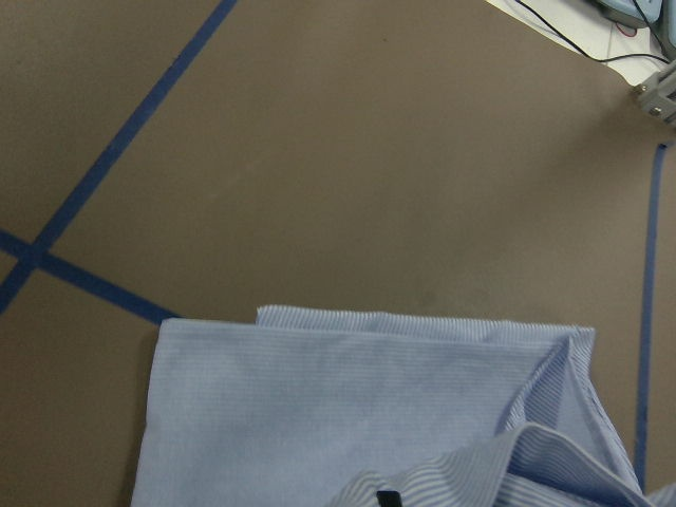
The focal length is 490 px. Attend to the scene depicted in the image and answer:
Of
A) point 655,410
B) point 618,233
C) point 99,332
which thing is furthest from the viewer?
point 618,233

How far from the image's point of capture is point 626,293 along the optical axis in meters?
0.358

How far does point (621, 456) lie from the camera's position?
29.0 cm

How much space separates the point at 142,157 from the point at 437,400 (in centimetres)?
22.6

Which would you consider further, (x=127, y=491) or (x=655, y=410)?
(x=655, y=410)

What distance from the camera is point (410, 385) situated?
0.916 feet

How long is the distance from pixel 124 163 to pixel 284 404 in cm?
16.9

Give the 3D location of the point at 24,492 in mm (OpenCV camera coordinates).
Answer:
(-138, 104, 214)

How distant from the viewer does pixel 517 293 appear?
33.1cm

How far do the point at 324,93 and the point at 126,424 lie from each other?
0.821ft

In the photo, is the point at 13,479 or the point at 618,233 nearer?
the point at 13,479

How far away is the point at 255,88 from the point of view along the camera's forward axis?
13.43 inches

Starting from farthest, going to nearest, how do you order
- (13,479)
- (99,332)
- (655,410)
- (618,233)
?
(618,233)
(655,410)
(99,332)
(13,479)

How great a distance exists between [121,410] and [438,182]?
246mm

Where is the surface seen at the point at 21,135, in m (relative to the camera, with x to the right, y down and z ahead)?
(-0.182, -0.069, 0.281)

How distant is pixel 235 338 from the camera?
0.861 feet

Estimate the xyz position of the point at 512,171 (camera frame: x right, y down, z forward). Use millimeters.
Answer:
(133, -65, 376)

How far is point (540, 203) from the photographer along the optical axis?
0.370 meters

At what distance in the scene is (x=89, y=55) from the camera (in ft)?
1.034

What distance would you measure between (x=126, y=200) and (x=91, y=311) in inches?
2.67

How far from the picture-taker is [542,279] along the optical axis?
34.1 cm

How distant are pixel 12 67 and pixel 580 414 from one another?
1.333 ft
